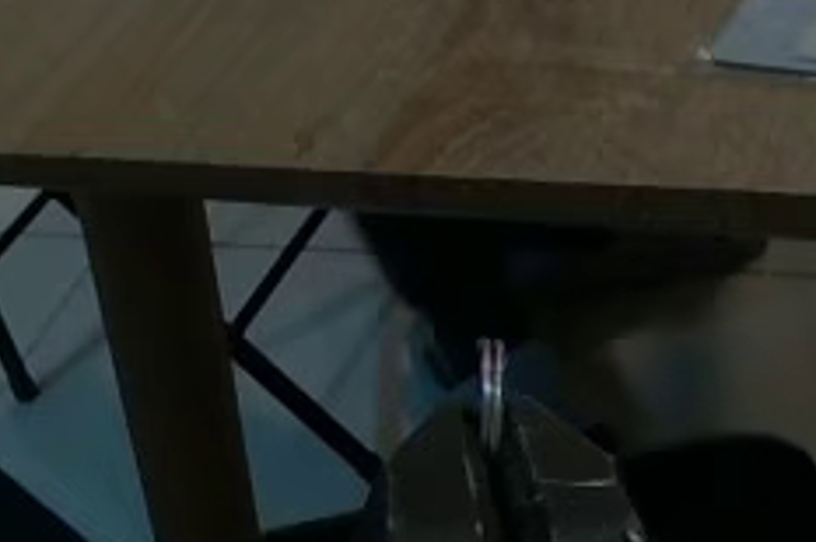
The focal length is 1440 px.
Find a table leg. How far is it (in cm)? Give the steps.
Pixel: (218, 494)
Edges: (116, 377), (225, 352)
Apparent size = √((225 - 116)² + (377 - 352)²) = 112 px
Actual size ≈ 4.6 cm
Distance = focal length · actual size / apparent size = 1440 · 4.6 / 112 = 59.1 cm
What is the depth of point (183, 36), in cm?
32.4
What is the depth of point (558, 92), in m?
0.26
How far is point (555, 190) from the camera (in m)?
0.24
